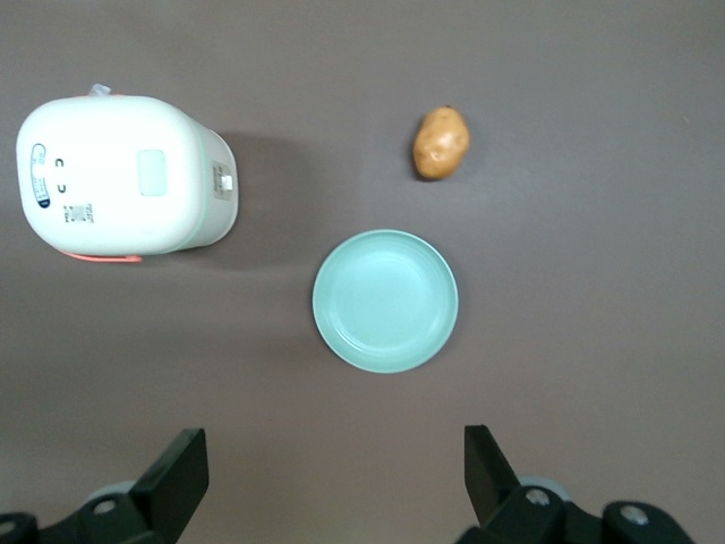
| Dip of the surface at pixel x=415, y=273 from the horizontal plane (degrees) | 6 |
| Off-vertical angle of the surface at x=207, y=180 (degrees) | 1 |
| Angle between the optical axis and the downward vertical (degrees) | 6 |
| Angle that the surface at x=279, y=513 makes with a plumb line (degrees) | 90 |
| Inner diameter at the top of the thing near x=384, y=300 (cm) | 18 |
